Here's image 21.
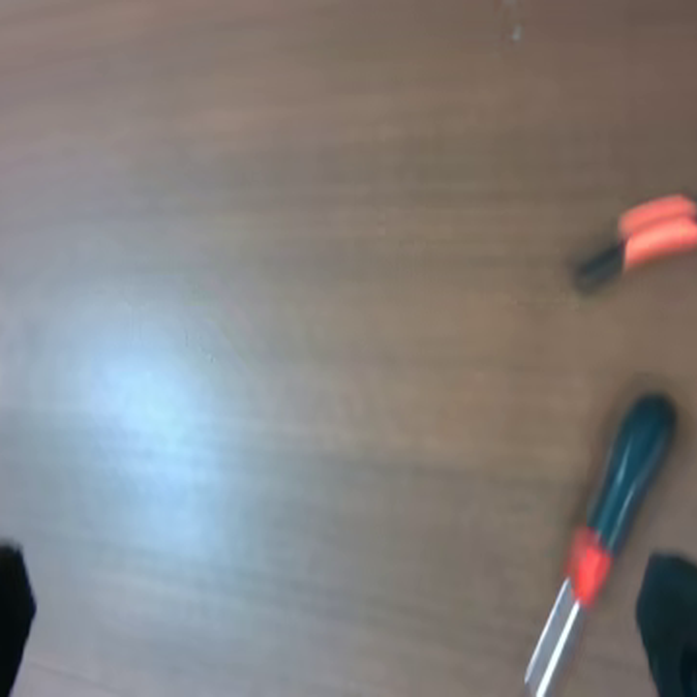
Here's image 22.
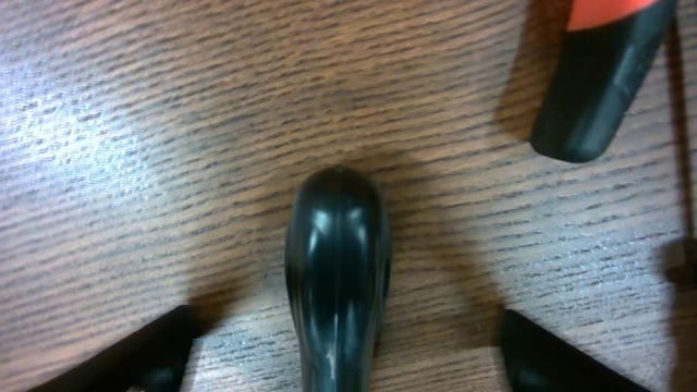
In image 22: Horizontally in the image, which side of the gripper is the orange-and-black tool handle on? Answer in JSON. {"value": "right"}
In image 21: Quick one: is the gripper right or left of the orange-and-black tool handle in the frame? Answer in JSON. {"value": "left"}
